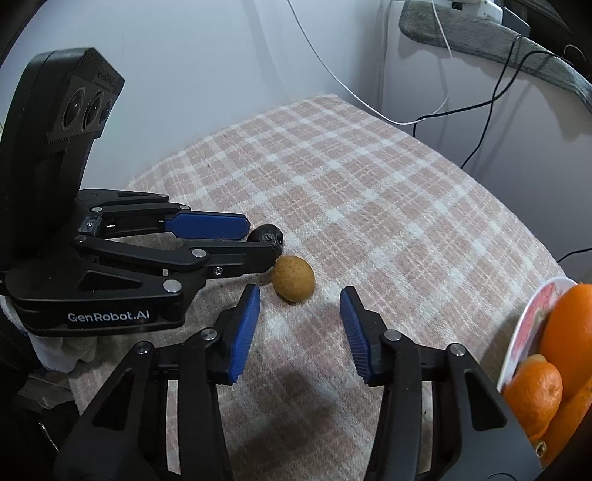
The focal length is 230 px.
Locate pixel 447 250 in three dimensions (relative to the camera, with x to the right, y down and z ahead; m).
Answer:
(0.112, 0.012, 0.144)

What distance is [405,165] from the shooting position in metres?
0.201

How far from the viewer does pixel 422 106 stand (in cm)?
33.1

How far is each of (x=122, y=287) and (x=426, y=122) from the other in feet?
1.564

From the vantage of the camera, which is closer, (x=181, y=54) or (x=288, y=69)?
(x=181, y=54)

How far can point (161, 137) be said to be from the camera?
24.3 cm

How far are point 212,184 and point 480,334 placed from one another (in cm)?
25.6

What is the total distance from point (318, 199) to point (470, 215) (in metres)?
0.139

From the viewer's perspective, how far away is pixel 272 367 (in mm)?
111

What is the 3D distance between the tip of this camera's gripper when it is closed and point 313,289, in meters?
0.014

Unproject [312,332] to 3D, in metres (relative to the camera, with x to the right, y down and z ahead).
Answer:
(0.008, 0.057, 0.123)

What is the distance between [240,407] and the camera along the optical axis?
96mm

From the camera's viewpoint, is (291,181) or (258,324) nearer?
(258,324)

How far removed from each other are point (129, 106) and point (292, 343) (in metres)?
0.304

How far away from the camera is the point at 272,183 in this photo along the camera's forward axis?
7.88 inches

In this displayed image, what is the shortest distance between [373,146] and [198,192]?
18.7 cm

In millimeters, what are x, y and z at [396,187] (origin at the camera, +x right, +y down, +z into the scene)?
(86, -40, 184)

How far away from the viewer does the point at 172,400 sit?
0.095 metres

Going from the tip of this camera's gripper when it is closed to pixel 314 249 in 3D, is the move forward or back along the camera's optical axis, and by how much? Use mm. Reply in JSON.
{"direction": "forward", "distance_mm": 28}

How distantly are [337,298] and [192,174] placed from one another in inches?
7.60

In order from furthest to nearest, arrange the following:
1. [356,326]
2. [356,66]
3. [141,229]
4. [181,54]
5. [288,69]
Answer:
[356,66], [288,69], [181,54], [141,229], [356,326]

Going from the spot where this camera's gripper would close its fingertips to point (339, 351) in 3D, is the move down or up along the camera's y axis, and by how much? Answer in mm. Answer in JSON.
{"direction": "down", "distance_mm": 30}

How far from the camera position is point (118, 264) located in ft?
0.243

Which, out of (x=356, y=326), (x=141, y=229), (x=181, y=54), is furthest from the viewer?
(x=181, y=54)

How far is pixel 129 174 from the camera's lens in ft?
0.798

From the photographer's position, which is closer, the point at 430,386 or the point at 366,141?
the point at 430,386

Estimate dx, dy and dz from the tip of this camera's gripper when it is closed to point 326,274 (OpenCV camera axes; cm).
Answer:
(1.7, -1.0, 1.6)
